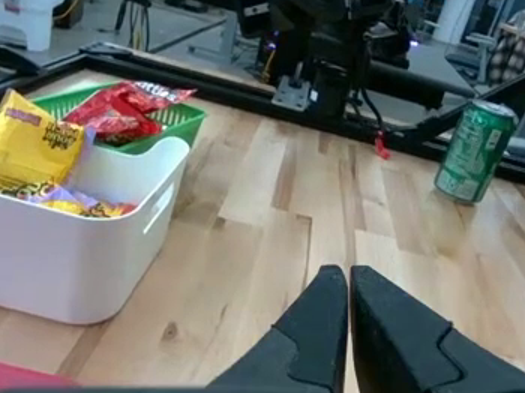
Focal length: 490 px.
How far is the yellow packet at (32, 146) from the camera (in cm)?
34.7
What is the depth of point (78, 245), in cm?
25.6
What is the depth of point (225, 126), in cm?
64.9
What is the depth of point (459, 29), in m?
3.817
